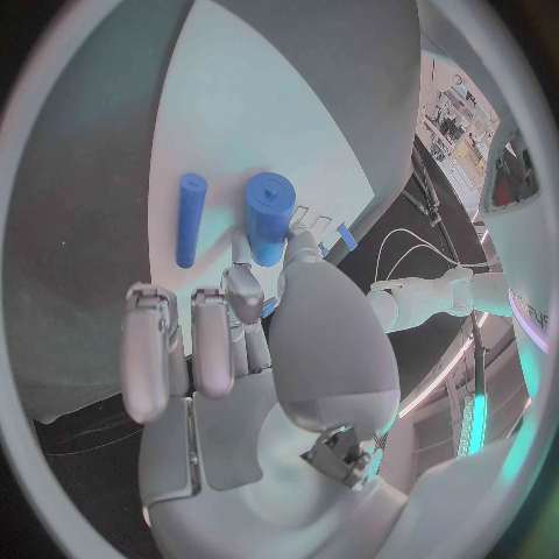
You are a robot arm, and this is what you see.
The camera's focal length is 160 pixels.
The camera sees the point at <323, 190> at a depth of 16.0 cm.
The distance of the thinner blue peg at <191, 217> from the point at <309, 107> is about 9.1 cm.
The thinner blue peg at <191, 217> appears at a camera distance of 7.3 cm.
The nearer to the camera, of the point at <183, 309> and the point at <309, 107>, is the point at <309, 107>.
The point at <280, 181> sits 9.8 cm from the camera.
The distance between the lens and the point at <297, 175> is 12.1 cm.
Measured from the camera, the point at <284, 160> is 10.2 cm away.
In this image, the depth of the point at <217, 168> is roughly 7.8 cm.
